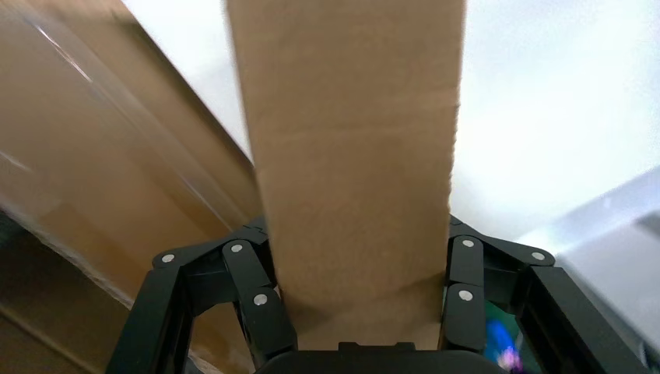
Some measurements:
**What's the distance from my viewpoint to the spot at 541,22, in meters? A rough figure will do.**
~0.28 m.

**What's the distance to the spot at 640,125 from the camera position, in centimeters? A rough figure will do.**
~32 cm.

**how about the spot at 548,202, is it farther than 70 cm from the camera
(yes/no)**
No.

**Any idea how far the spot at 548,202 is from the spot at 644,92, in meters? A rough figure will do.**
~0.13 m.

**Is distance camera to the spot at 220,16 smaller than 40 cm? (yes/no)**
Yes.

